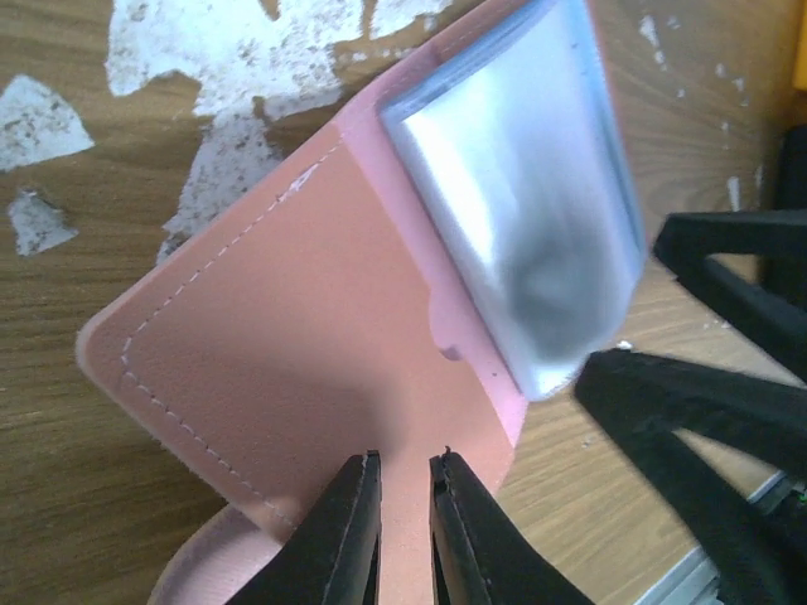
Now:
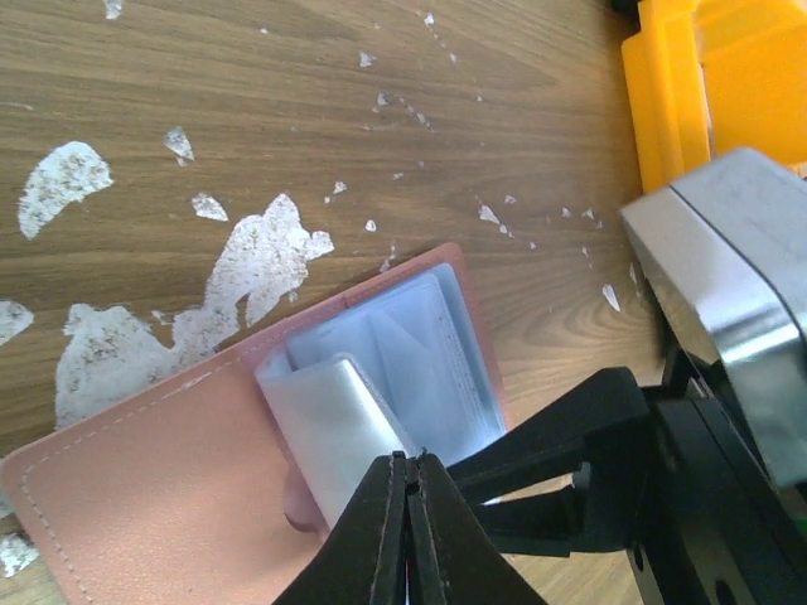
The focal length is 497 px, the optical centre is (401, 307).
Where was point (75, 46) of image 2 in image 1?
out of view
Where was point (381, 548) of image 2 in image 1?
on the gripper
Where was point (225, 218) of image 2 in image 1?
out of view
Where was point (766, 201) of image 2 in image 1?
out of view
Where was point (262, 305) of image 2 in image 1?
[393, 18]
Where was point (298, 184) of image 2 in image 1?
out of view
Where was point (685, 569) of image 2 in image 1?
out of view
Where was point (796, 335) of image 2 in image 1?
out of view
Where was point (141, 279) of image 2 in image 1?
out of view
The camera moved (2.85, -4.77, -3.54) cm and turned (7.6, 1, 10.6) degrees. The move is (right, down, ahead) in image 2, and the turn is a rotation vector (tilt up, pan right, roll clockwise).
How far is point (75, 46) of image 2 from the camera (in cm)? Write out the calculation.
In image 1: out of view, so can't triangulate
Depth ≈ 12.4 cm
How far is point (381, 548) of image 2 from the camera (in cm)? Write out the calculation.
In image 1: it moves with the camera, so can't triangulate
Depth ≈ 6.3 cm
